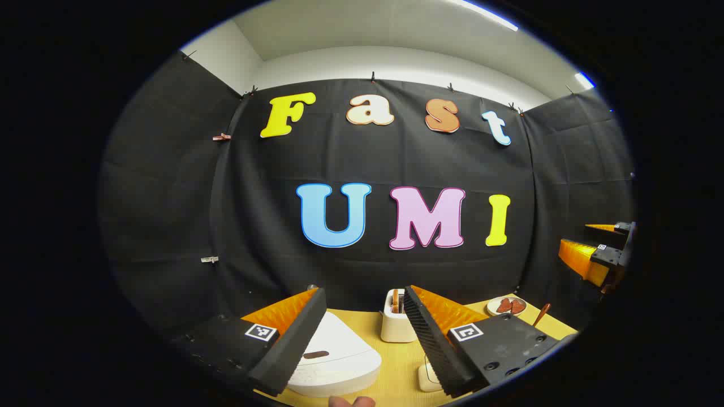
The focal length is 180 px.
> Between point [349, 77] and point [369, 338], what's closest to the camera?
point [369, 338]
> For this image, determine the depth of point [302, 111]. (Unit: meters)
0.796 m
> Need depth of point [404, 266] from the camera. (Unit: meters)
0.746 m
> What distance is there between point [349, 77] and point [326, 277] (meters)?
1.244 m
